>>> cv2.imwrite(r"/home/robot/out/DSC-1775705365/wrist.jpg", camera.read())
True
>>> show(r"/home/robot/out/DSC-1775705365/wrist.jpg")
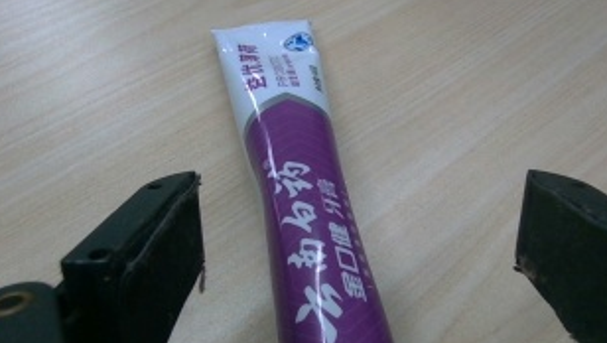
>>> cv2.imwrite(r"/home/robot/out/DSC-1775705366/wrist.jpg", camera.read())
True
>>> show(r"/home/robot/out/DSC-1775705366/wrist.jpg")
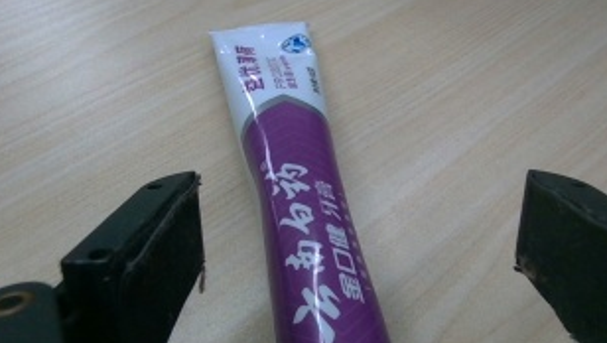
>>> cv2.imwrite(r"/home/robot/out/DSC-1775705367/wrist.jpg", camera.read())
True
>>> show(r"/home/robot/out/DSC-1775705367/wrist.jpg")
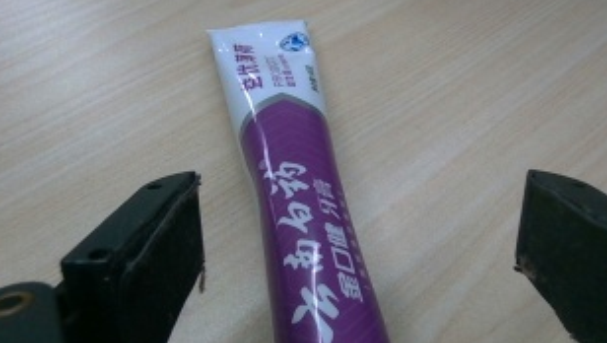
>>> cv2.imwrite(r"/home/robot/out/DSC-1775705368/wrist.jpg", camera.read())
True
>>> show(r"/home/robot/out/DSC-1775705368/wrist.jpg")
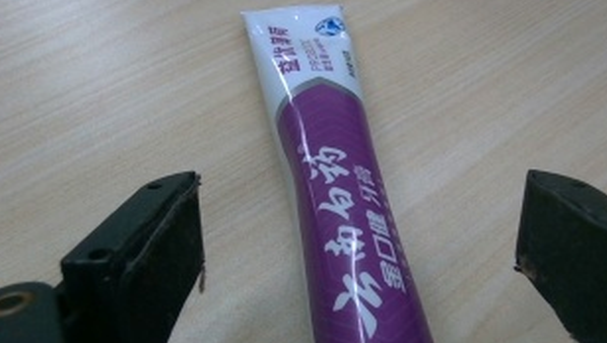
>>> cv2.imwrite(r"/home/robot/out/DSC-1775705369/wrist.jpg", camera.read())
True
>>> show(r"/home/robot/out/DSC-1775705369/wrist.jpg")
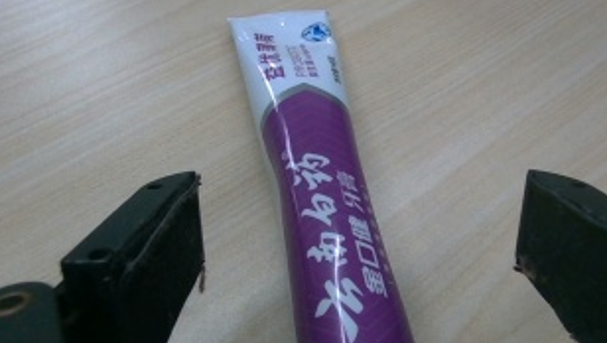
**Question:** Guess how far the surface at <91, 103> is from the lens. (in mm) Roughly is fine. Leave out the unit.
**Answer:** 176

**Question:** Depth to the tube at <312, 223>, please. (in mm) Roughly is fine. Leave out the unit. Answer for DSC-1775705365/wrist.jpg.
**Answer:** 117

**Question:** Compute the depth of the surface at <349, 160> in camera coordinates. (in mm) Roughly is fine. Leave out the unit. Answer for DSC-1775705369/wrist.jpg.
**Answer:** 130

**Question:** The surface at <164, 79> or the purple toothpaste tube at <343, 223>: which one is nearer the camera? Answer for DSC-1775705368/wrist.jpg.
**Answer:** purple toothpaste tube at <343, 223>

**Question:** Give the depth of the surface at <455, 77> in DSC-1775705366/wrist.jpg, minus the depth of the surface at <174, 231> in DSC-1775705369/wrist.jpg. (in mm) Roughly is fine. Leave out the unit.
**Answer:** 102

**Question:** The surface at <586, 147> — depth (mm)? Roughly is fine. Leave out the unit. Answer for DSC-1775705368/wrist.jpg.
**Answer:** 153

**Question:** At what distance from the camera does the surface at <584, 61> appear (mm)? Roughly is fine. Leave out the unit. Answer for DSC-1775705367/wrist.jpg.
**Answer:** 185

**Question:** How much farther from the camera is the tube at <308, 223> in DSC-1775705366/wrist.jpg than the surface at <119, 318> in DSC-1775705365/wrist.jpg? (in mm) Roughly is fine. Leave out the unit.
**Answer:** 53

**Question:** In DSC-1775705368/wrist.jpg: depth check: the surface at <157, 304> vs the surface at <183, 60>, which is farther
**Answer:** surface at <183, 60>

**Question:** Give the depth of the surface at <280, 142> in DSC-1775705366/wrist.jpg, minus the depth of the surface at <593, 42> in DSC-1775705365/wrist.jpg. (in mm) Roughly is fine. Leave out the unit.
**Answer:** -54

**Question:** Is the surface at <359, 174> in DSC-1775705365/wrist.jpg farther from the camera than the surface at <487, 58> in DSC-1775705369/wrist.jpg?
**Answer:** no

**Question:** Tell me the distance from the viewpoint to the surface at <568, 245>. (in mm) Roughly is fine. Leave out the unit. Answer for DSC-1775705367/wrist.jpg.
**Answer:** 75

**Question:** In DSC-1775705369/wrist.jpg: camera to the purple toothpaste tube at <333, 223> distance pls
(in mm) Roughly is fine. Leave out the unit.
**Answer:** 113

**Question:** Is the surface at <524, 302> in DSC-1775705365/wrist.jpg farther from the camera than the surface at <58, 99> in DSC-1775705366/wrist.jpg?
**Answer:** no

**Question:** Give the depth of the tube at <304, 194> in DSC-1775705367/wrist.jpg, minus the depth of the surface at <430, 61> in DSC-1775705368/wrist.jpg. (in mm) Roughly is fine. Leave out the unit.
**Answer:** -58

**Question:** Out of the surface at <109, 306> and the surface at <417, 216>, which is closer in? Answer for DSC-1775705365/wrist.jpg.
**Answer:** surface at <109, 306>

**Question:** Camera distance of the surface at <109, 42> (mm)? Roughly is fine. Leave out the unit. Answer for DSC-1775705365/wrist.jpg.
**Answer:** 205

